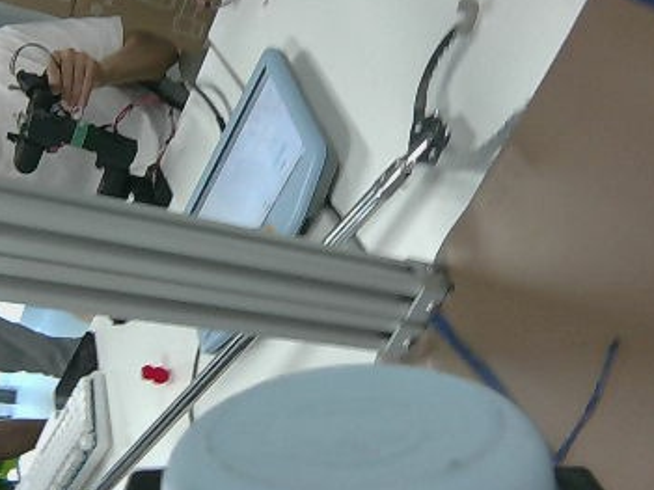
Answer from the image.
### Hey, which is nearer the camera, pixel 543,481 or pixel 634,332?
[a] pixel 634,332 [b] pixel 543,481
[b]

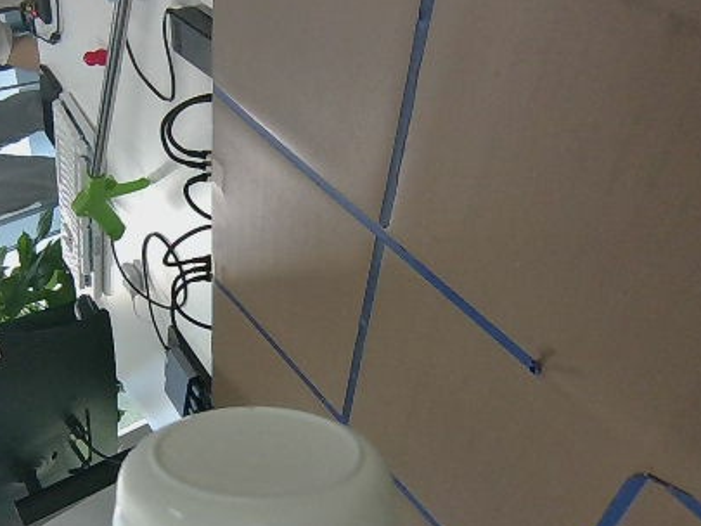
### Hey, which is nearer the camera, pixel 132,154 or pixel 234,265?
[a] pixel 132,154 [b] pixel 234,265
[b]

